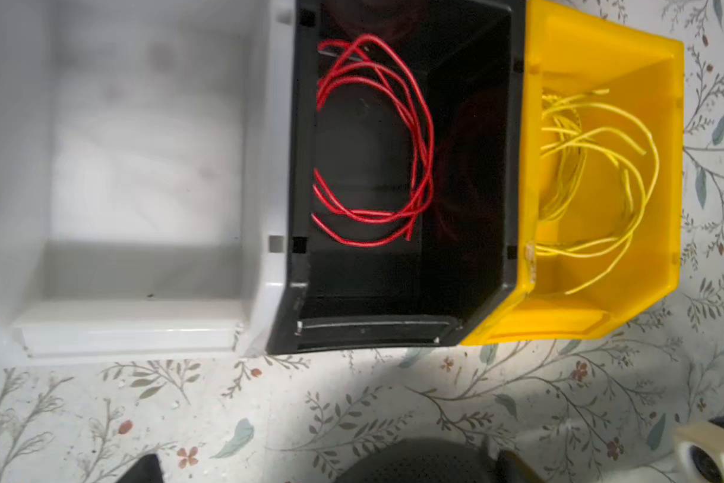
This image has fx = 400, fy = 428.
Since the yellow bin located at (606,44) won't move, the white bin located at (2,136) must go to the right in the image to meet it.
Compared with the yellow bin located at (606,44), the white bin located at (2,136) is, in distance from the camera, closer.
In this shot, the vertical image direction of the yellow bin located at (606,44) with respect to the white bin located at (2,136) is up.
